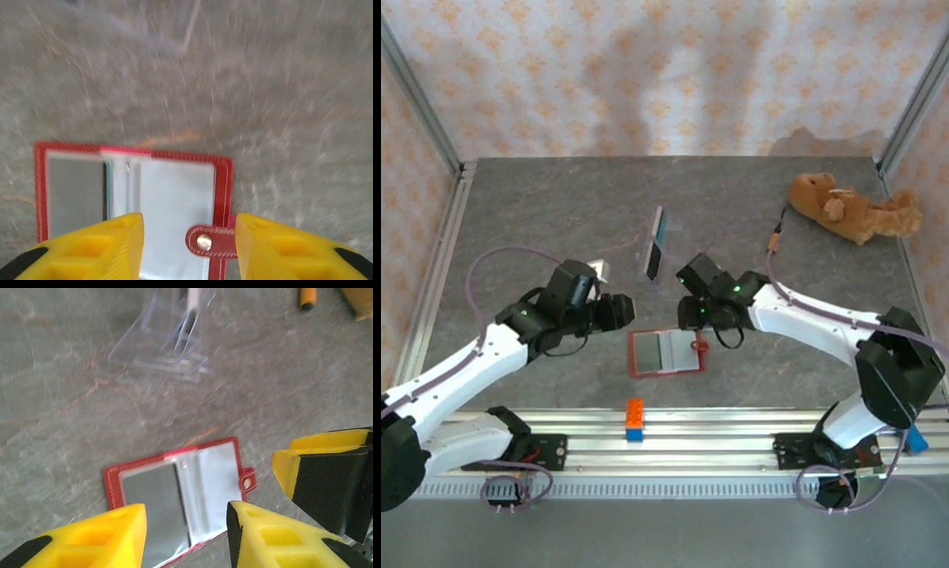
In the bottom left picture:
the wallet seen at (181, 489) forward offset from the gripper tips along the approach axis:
0.11m
